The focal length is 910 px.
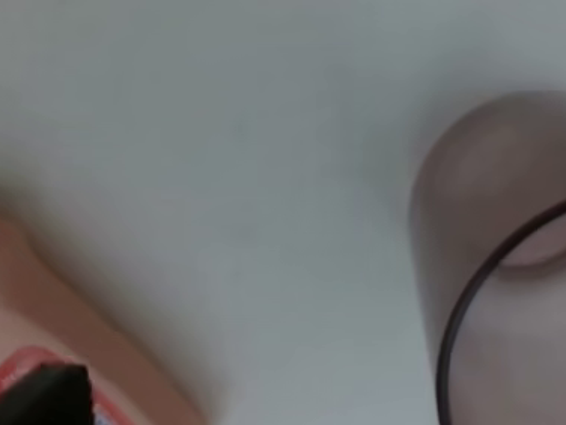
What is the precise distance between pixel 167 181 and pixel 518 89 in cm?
9.0

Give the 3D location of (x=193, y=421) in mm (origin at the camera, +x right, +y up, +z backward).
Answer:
(-22, -52, -240)

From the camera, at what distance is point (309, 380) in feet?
0.821

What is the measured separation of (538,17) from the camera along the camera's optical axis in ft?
0.715

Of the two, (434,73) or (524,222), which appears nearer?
(524,222)

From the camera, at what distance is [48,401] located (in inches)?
4.44

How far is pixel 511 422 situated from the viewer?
0.191m

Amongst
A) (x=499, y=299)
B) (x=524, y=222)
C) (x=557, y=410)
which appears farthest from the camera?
(x=499, y=299)

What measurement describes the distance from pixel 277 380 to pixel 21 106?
0.313ft

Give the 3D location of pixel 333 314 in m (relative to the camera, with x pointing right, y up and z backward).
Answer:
(0.013, -0.026, -0.244)

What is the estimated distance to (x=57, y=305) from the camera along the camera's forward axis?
0.749 feet

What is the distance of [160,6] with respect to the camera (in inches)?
8.73

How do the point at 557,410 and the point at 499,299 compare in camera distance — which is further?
the point at 499,299

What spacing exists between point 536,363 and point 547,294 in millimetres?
24

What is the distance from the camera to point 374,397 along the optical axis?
0.251m

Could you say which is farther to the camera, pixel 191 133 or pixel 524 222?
pixel 191 133

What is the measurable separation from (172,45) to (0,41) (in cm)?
4.0

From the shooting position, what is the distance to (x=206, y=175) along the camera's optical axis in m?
0.234

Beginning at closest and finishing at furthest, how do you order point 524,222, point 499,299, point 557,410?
point 524,222, point 557,410, point 499,299

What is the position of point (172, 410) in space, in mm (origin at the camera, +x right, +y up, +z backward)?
(-27, -48, -235)

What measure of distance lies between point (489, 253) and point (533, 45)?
98mm

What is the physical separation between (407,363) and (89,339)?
81 millimetres

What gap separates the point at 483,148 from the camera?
21.5cm
